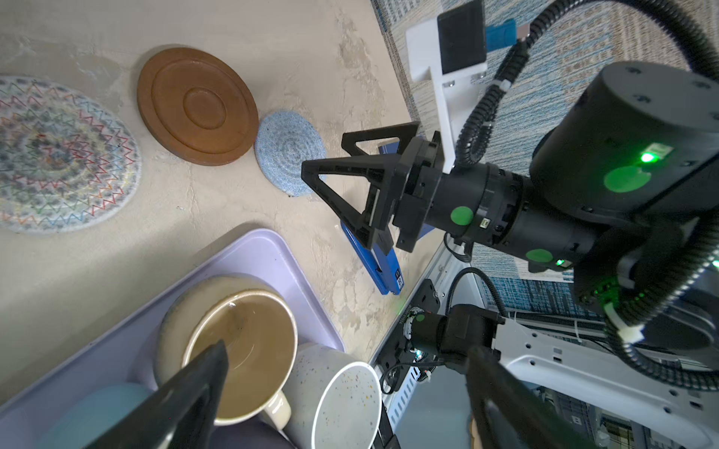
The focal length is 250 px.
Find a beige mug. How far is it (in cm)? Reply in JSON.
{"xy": [266, 348], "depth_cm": 22.0}
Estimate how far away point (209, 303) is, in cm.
17.6
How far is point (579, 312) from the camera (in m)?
0.570
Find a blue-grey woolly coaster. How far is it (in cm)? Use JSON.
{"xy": [288, 142], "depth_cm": 32.0}
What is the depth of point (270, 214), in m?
0.298
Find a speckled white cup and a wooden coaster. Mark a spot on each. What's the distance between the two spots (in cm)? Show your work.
Speckled white cup: at (340, 420), depth ≈ 25.7 cm
Wooden coaster: at (196, 101), depth ≈ 24.6 cm
Difference in the image plane ≈ 33.2 cm
Depth difference = 25.7 - 24.6 = 1.1 cm
Distance = √(difference in the image plane² + depth difference²) = √(33.2² + 1.1²) = 33.2 cm
